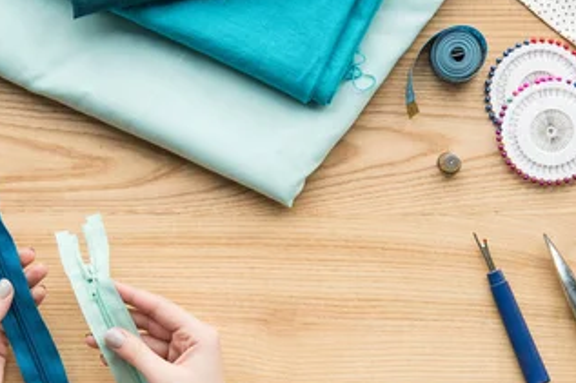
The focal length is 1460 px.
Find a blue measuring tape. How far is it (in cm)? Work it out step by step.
Position in the image: (449, 58)
Opposite edges: (406, 97), (480, 33)
Size in pixels = sqrt((480 - 406)**2 + (97 - 33)**2) = 98 px
Physical size ~ 7.0 cm
Distance from the camera = focal length * physical size / size in pixels = 1460 * 7.0 / 98 = 104.3 cm
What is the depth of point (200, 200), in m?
1.064
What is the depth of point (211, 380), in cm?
101.7
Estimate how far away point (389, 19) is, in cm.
104.9
